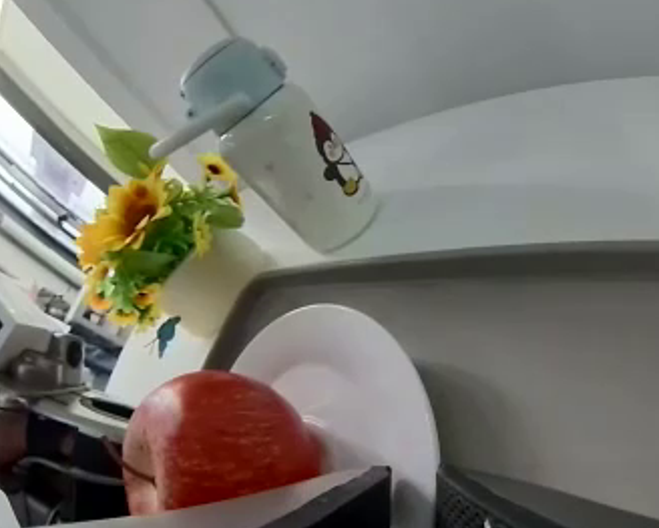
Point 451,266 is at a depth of 6.1 inches.
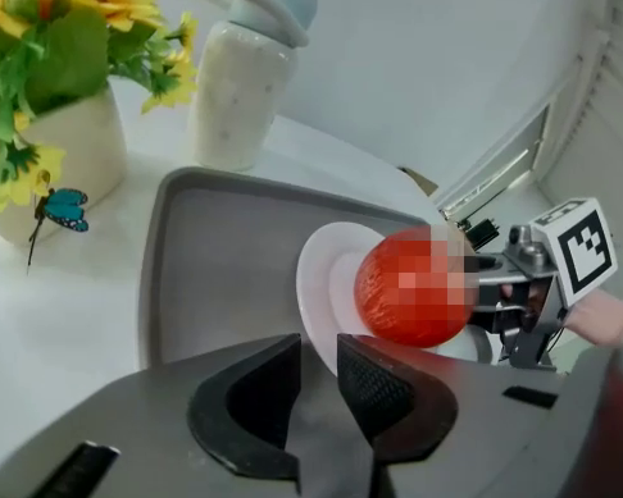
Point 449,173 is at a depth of 44.7 inches.
